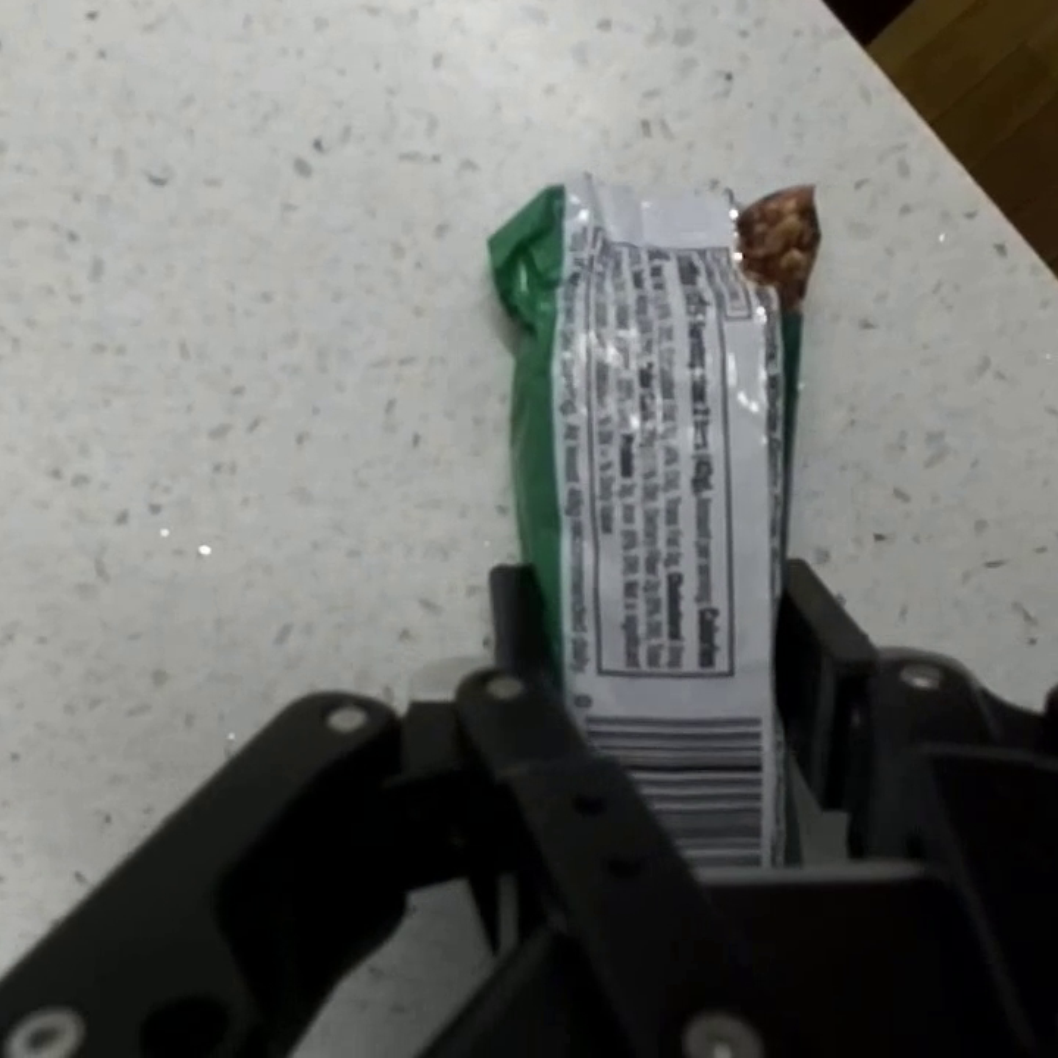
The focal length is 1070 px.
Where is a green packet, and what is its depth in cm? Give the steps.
Location: (653, 284)
Edges: (518, 517), (783, 529)
Size in the image = √((783 − 518)² + (529 − 517)²) = 265 px
True size ≈ 4.0 cm
Depth = focal length × true size ÷ size in the image = 1070 × 4.0 ÷ 265 = 16.2 cm
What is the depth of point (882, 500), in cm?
17.5
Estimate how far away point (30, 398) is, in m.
0.177
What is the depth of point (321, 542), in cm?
17.8
